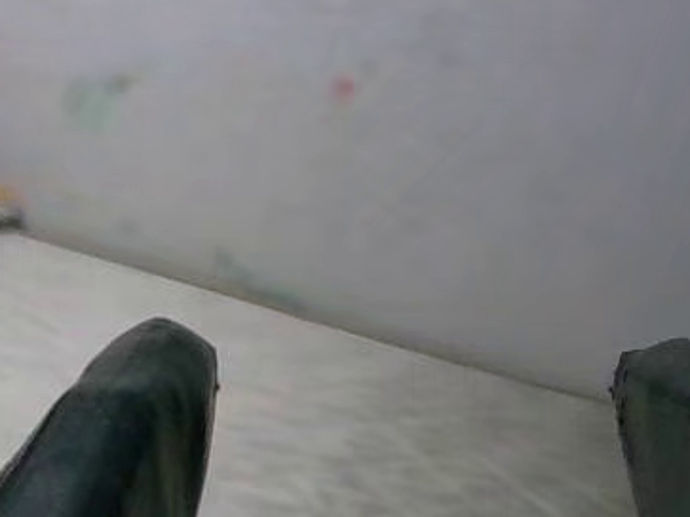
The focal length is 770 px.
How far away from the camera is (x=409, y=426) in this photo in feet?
3.47

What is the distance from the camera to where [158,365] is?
8.2 centimetres

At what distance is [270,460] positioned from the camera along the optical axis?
0.90 meters

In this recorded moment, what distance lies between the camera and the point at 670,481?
0.08 meters

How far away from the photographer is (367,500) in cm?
86.5

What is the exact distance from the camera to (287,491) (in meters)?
0.85

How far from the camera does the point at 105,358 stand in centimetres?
8.5

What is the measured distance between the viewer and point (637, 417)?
9.5 centimetres

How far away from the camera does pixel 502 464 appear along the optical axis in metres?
1.01
